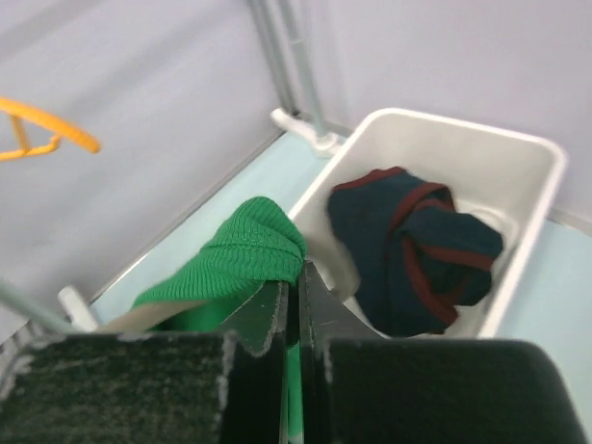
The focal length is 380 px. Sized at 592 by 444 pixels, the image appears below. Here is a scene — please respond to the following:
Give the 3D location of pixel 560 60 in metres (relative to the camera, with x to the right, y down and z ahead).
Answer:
(0.327, -0.200, 0.459)

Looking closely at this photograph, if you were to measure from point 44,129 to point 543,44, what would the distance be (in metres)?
0.734

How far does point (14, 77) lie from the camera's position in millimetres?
556

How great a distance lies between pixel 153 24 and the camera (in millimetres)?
656

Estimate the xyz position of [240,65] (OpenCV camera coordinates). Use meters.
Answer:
(-0.121, -0.340, 0.815)

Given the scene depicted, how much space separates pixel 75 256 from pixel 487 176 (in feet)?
2.506

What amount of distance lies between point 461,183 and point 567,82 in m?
0.195

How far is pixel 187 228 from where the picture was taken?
791 mm

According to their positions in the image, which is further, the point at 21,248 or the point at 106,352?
the point at 21,248

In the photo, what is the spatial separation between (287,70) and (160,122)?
32.1 cm

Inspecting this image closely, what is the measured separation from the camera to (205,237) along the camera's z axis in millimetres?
761

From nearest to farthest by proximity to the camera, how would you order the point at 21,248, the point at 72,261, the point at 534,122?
the point at 534,122
the point at 21,248
the point at 72,261

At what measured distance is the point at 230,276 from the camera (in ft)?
0.447

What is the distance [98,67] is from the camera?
62.7cm

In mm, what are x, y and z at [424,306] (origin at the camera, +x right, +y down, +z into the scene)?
(158, 104, 459)

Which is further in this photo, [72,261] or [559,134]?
[72,261]

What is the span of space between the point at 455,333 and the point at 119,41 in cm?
69.7

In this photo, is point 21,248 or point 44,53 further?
point 21,248

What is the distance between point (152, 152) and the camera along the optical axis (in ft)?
2.501

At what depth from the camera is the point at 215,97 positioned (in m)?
0.808

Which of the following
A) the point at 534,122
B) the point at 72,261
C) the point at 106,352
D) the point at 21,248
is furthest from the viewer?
the point at 72,261

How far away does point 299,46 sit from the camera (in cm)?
63.7

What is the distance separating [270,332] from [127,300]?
71.8 cm
